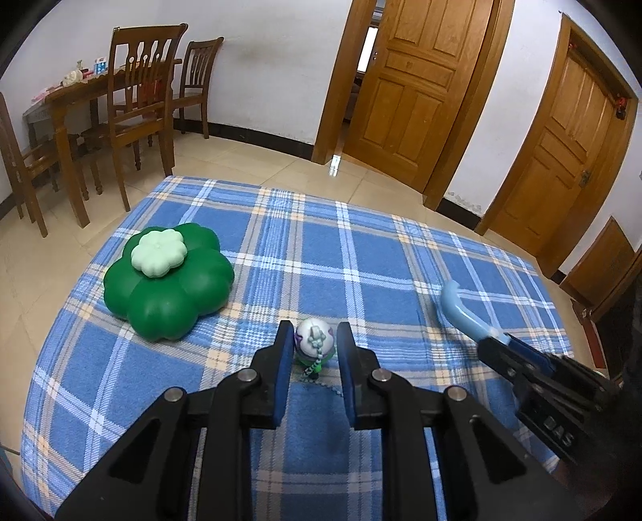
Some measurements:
How far is it from point [204, 379] over to the blue plaid tablecloth at [360, 257]?
a) 279 millimeters
b) 161 millimeters
c) 92 millimeters
d) 486 millimeters
b
Would you say the small round toy keychain at [314, 345] lies more than 200 millimeters from where the camera is?
a) Yes
b) No
b
Check whether the blue plaid tablecloth at [360, 257] lies at a greater depth than the green clover-shaped container at [169, 281].
a) Yes
b) No
a
